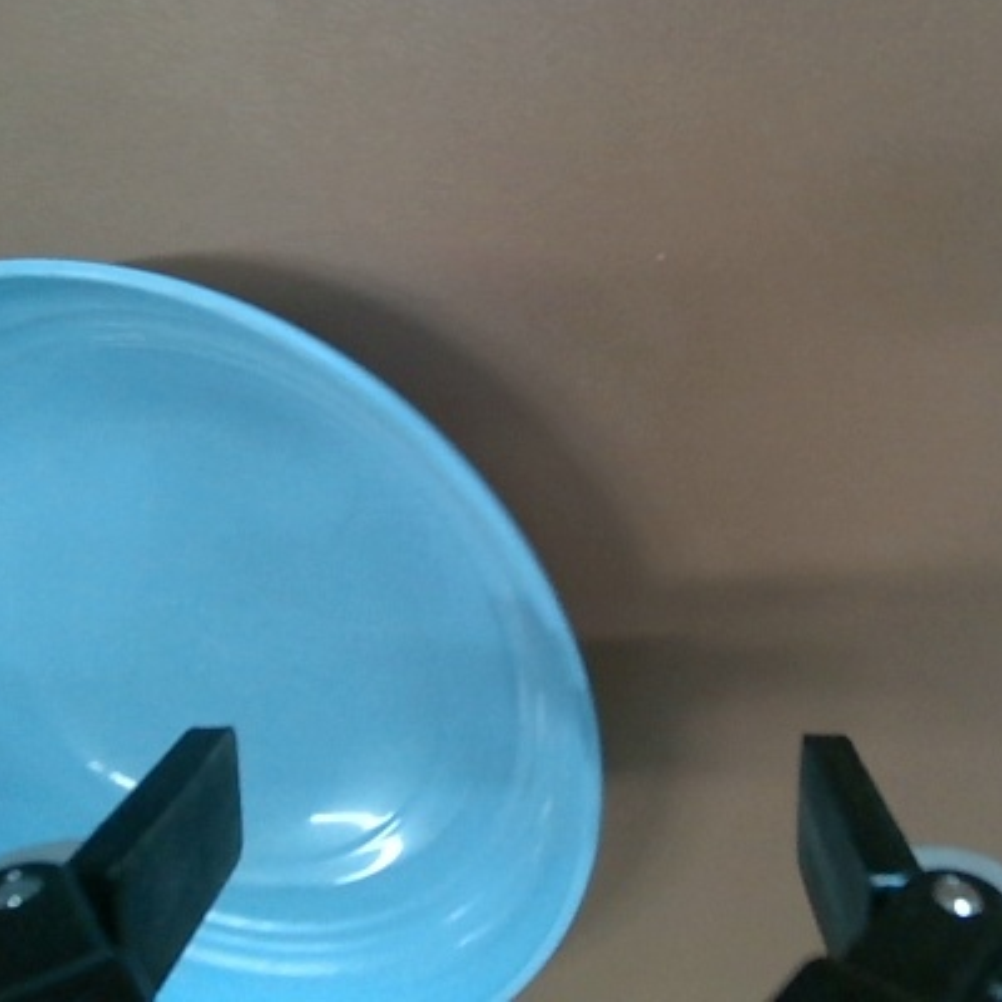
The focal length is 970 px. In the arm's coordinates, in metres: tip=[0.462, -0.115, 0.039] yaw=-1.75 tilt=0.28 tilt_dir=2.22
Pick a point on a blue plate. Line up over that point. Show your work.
Blue plate: pixel (161, 614)
Where the gripper would land: (562, 667)
Offset right in the picture ≈ -0.096 m
Offset up in the picture ≈ -0.006 m, ignoring height (the point only appears above the landing spot because of the viewpoint)
Picture right, in the arm's axes = (cos(yaw), sin(yaw)) = (cos(-1.75), sin(-1.75)) = (-0.178, -0.984)
Picture up, in the arm's axes = (-sin(yaw), cos(yaw)) = (0.984, -0.178)
Move = offset right × picture right + offset up × picture up = -0.096 × (-0.178, -0.984) + (-0.006) × (0.984, -0.178) = (0.011, 0.096) m
New position = tip + move = (0.462, -0.115) + (0.011, 0.096) = (0.473, -0.019) m
Length of the move = √(0.011² + 0.096²) = 0.097 m
Lined up to begin with (within 0.02 m)? 0.097 ≥ 0.02, so no
